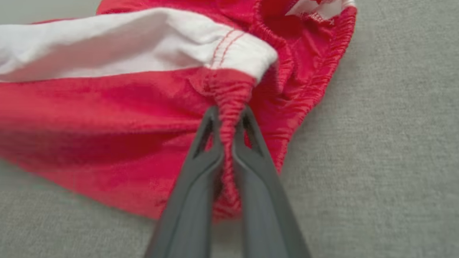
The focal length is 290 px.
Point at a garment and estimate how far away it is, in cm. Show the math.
Position in the image: (81, 95)
Edges: (95, 16), (130, 211)
Apparent size = sqrt((130 - 95)**2 + (211 - 16)**2) = 198 px
Real size ~ 9.0 cm
Distance = focal length * real size / apparent size = 290 * 9.0 / 198 = 13.2 cm
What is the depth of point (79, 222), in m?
0.16
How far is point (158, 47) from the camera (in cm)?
11.6
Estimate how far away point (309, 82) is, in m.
0.16
